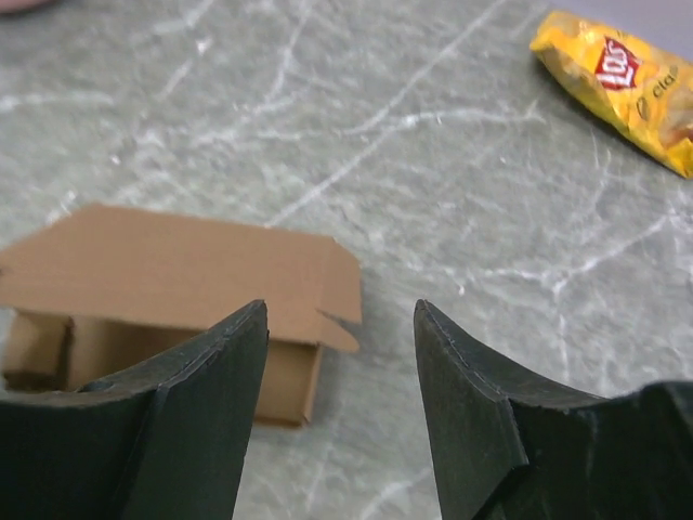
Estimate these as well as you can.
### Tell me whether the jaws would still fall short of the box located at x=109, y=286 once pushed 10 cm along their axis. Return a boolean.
false

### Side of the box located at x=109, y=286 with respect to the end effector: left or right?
left

